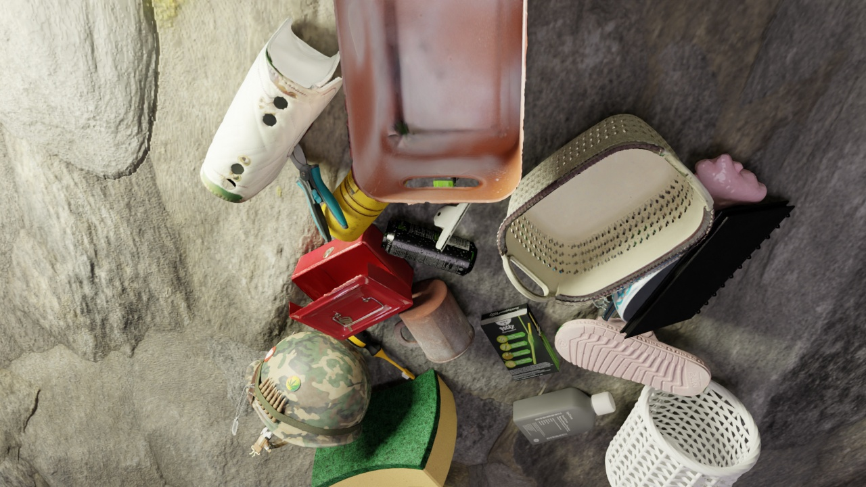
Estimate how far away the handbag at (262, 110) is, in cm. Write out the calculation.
Endpoints: (314, 48), (211, 192)
Real size ≈ 21.5 cm
Size in pixels = √((314 − 211)² + (192 − 48)²) = 177 px
Focal length ≈ 620 px
Depth = focal length × real size / size in pixels = 620 × 21.5 / 177 = 75.3 cm
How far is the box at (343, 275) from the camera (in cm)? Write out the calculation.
Endpoints: (291, 318), (406, 262)
Real size ≈ 19.9 cm
Size in pixels = √((406 − 291)² + (318 − 262)²) = 128 px
Depth = focal length × real size / size in pixels = 620 × 19.9 / 128 = 96.4 cm
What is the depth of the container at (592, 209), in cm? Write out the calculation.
Endpoints: (508, 279), (682, 162)
Real size ≈ 26.4 cm
Size in pixels = √((682 − 508)² + (279 − 162)²) = 210 px
Depth = focal length × real size / size in pixels = 620 × 26.4 / 210 = 77.9 cm
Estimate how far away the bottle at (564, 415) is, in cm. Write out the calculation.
Endpoints: (515, 424), (614, 399)
Real size ≈ 18.4 cm
Size in pixels = √((614 − 515)² + (424 − 399)²) = 102 px
Depth = focal length × real size / size in pixels = 620 × 18.4 / 102 = 111.8 cm
